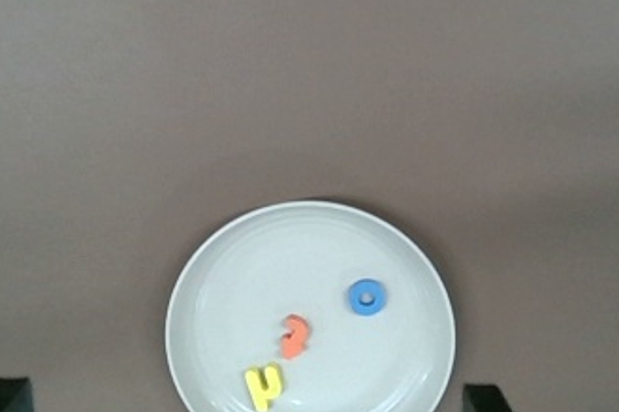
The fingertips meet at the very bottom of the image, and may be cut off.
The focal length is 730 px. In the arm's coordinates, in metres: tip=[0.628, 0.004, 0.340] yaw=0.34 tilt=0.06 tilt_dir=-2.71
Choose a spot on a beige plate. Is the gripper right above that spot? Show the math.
Beige plate: at (234, 294)
Going straight down, the gripper lands at: (311, 161)
Offset right in the picture ≈ -0.056 m
Offset up in the picture ≈ -0.095 m
Picture right, in the arm's axes = (cos(yaw), sin(yaw)) = (cos(0.34), sin(0.34)) = (0.943, 0.333)
Picture up, in the arm's axes = (-sin(yaw), cos(yaw)) = (-0.333, 0.943)
Move = offset right × picture right + offset up × picture up = -0.056 × (0.943, 0.333) + (-0.095) × (-0.333, 0.943) = (-0.021, -0.108) m
Target = tip + move = (0.628, 0.004) + (-0.021, -0.108) = (0.607, -0.104) m
Distance to move = √((-0.021)² + (-0.108)²) = 0.110 m
Lined up (within 0.02 m)? 0.110 ≥ 0.02, so no
